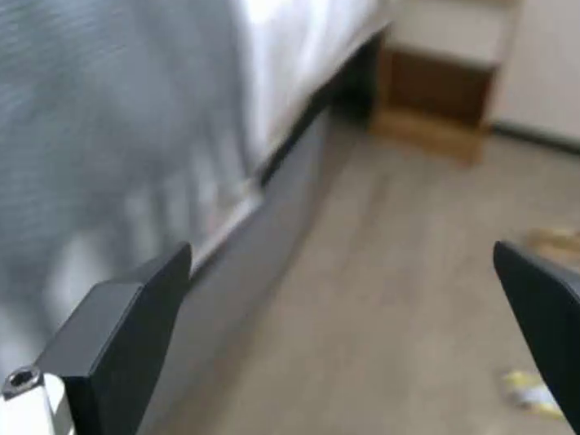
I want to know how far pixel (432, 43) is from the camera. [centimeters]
133.8 centimetres
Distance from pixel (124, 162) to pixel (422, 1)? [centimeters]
122.9 centimetres
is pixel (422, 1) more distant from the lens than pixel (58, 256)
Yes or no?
Yes
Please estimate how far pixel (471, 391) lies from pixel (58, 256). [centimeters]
72.2 centimetres
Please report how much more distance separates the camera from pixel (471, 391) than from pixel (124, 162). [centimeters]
41.1 centimetres
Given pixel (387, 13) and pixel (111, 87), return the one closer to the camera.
Pixel (111, 87)
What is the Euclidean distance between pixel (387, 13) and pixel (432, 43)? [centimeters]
19.5 centimetres
